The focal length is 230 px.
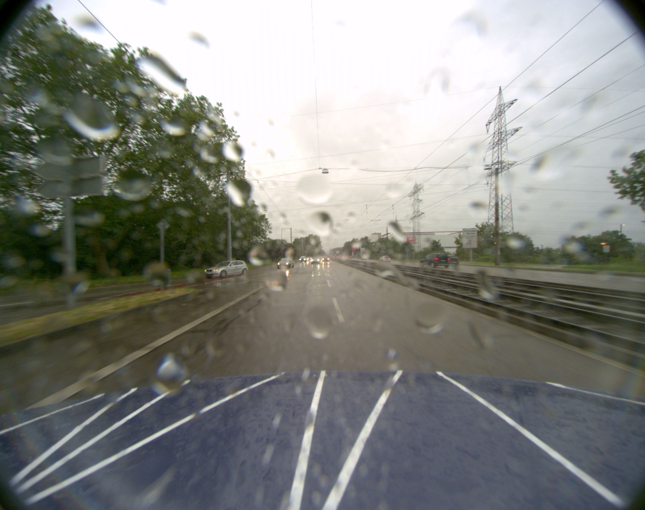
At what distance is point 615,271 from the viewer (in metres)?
19.1

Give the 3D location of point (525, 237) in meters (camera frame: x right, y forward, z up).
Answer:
(33.95, 38.07, 3.35)

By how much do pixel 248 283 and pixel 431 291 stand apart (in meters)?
10.8

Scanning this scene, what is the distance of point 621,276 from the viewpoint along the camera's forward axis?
15596 millimetres

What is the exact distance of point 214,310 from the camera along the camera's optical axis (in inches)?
288

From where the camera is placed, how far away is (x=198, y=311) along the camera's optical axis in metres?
7.29

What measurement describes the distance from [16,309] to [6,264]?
11.3 meters

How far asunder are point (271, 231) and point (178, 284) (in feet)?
85.5

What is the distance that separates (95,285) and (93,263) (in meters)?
3.23

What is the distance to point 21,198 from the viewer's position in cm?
1693

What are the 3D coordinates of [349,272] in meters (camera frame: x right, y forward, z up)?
(2.29, 20.37, -1.38)

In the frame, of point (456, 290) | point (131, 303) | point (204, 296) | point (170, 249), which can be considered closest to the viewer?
point (131, 303)

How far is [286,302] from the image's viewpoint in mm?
8243

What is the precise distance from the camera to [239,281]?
53.4 feet

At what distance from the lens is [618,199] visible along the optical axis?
1875cm

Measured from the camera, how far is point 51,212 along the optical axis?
1613 centimetres

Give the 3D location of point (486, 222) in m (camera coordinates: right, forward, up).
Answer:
(36.24, 50.34, 7.77)

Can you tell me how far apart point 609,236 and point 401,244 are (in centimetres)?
4443

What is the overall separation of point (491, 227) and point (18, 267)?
6689 centimetres

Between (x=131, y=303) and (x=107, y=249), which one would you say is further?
(x=107, y=249)

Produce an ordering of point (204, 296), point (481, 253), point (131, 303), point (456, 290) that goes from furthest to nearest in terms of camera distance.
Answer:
1. point (481, 253)
2. point (456, 290)
3. point (204, 296)
4. point (131, 303)

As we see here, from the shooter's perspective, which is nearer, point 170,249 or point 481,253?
point 170,249

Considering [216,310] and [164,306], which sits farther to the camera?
[164,306]
